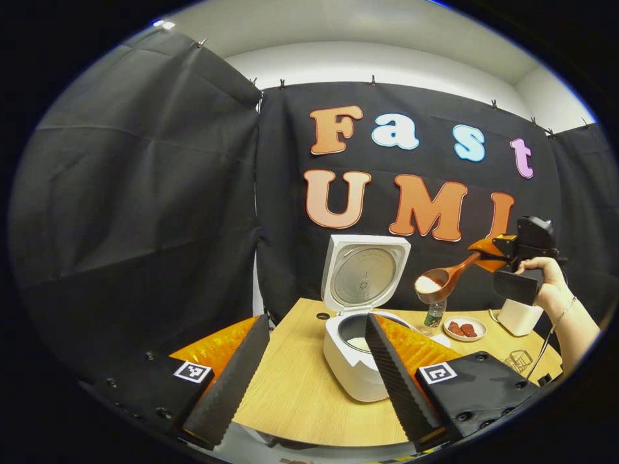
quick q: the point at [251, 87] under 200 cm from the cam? yes
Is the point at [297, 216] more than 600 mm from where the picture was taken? yes
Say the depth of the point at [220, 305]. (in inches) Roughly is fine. Close to 33 in.
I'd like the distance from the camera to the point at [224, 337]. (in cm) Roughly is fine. Depth: 10 cm.
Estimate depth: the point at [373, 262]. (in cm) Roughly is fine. 51 cm, roughly.
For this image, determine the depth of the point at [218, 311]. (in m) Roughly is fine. Roughly 0.82 m from the viewpoint.
